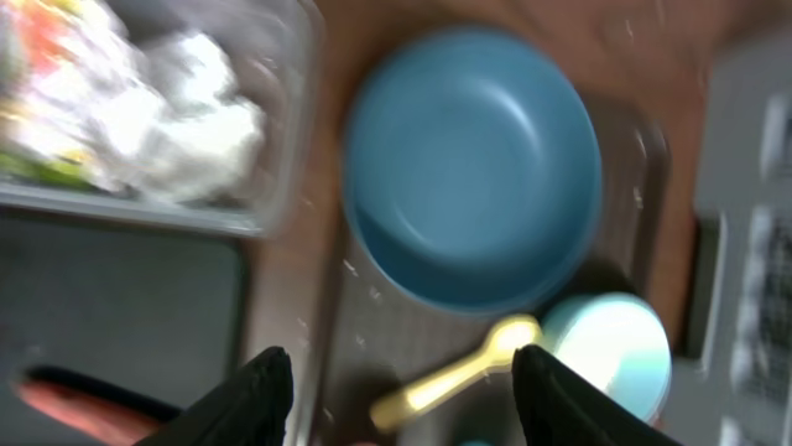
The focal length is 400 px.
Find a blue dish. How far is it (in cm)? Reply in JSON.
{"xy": [474, 177], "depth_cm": 33.8}
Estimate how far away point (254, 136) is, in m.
0.285
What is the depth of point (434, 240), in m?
0.332
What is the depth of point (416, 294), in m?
0.286
